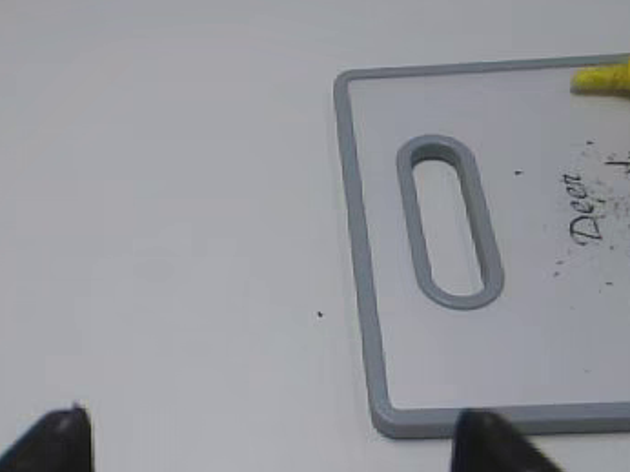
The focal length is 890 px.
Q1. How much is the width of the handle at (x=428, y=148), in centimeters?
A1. 4 cm

